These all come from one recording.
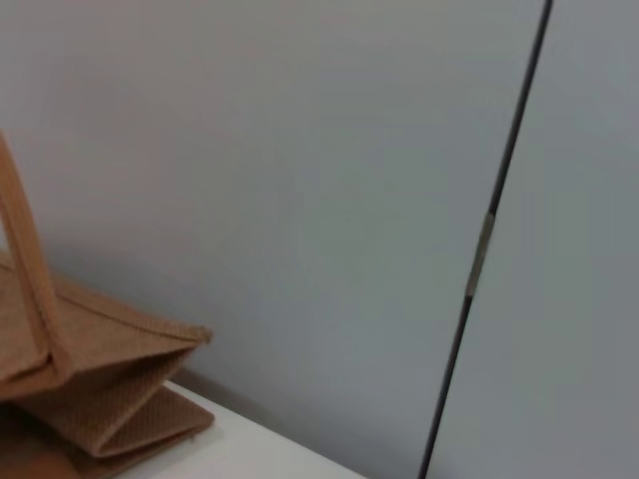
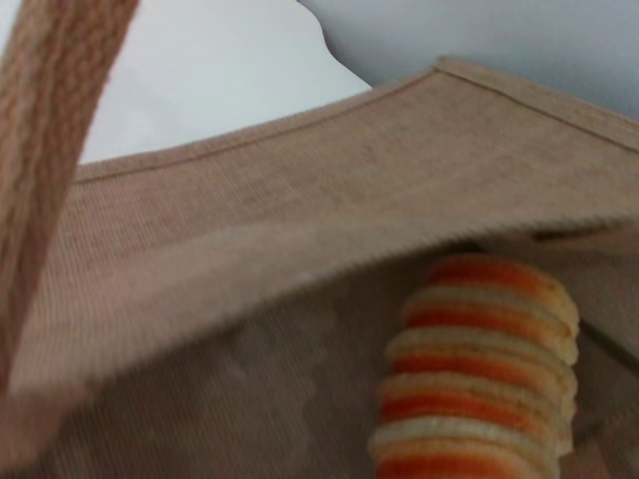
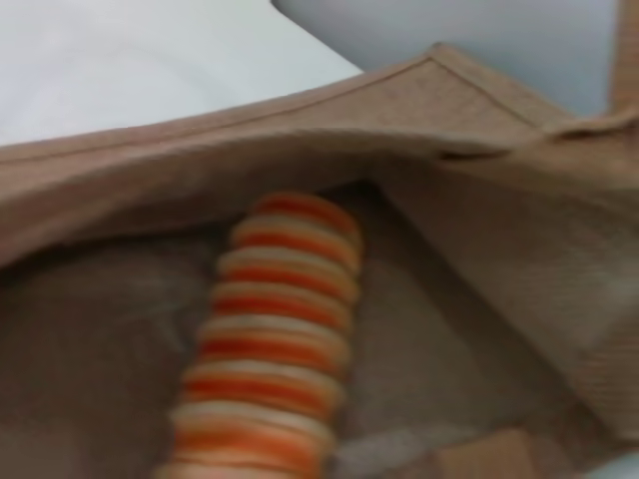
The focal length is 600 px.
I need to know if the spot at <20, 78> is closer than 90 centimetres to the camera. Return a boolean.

True

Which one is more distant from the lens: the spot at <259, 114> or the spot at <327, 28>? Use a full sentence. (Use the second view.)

As for the spot at <259, 114> and the spot at <327, 28>, the farther away is the spot at <327, 28>.

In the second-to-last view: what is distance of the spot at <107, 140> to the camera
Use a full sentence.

Relative to the camera, the spot at <107, 140> sits at a depth of 34.2 centimetres.

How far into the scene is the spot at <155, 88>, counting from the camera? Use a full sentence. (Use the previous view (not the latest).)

The spot at <155, 88> lies at roughly 37.5 centimetres from the camera.

